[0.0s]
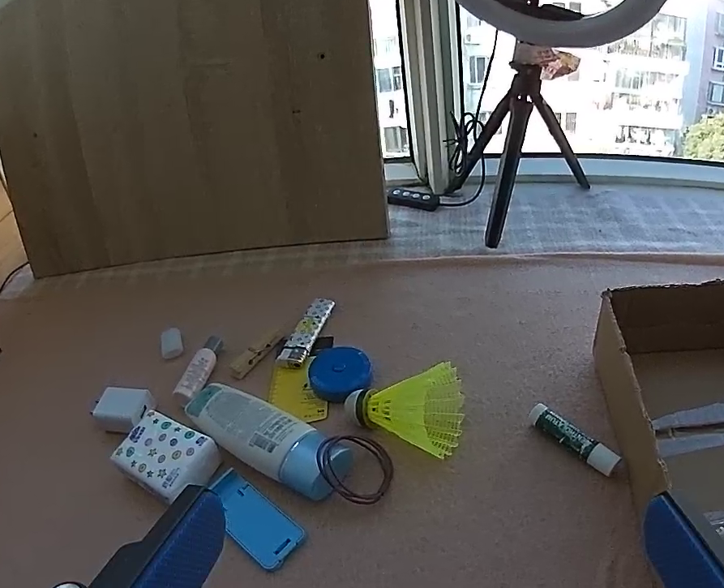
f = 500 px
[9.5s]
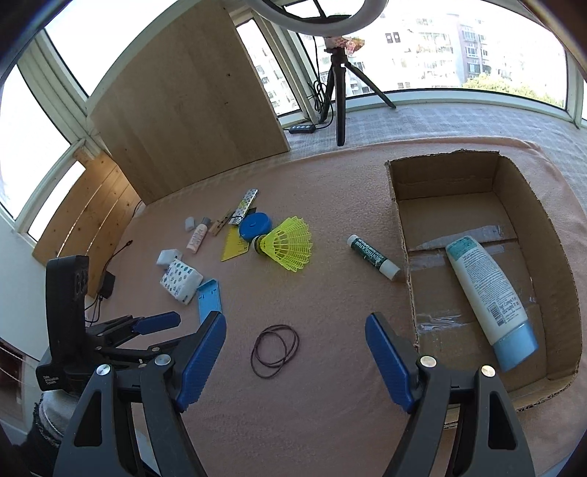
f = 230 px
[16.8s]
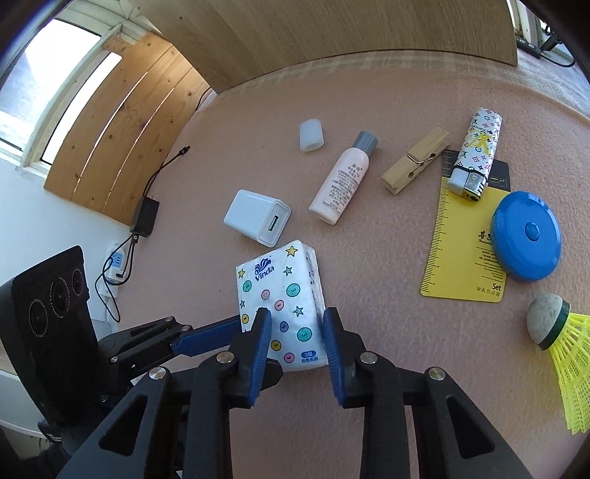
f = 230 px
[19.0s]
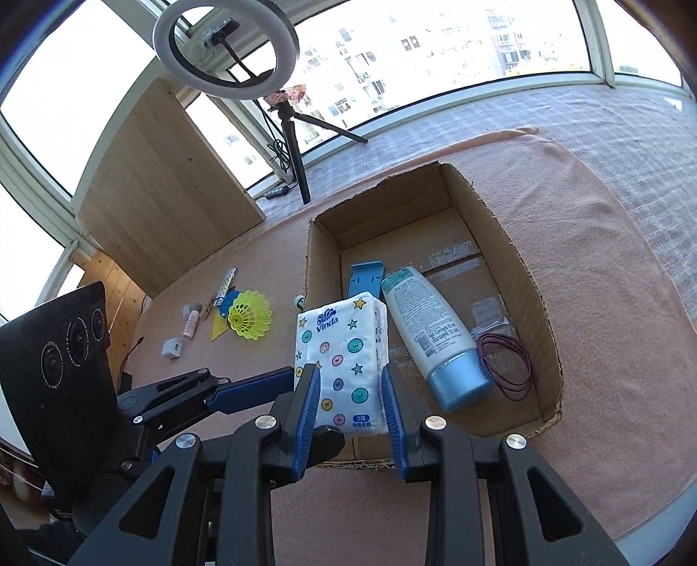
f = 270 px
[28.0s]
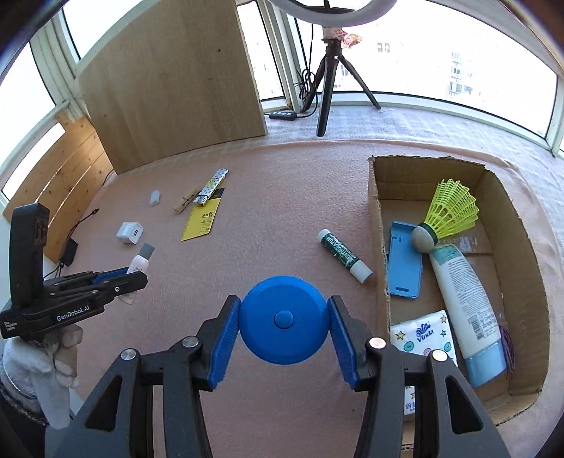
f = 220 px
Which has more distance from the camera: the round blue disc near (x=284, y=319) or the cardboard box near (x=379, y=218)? The cardboard box is the more distant one.
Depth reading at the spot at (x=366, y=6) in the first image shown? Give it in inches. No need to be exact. 17 inches from the camera.
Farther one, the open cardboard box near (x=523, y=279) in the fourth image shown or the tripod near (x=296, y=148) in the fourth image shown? That's the tripod.
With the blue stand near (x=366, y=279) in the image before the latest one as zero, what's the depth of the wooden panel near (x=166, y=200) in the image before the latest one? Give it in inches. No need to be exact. The wooden panel near (x=166, y=200) in the image before the latest one is farther by 8 inches.
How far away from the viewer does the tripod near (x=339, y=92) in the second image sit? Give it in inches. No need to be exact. It's about 13 inches away.
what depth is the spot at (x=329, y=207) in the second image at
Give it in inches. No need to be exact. 12 inches.
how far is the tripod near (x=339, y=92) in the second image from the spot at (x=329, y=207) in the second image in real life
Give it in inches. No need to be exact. I'd say 9 inches.
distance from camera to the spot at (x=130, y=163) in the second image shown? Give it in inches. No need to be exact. I'd say 21 inches.
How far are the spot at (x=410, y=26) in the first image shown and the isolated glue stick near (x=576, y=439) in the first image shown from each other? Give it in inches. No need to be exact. I'd say 18 inches.
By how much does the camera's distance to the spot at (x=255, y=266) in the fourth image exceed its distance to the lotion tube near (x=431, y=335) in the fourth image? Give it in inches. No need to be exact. 10 inches behind.
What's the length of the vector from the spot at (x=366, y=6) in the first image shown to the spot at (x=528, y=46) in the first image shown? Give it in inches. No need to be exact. It comes to 6 inches.
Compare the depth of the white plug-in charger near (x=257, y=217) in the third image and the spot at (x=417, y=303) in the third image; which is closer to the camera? The spot at (x=417, y=303) in the third image sits closer.
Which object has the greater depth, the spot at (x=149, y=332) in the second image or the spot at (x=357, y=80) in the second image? Farther: the spot at (x=357, y=80) in the second image
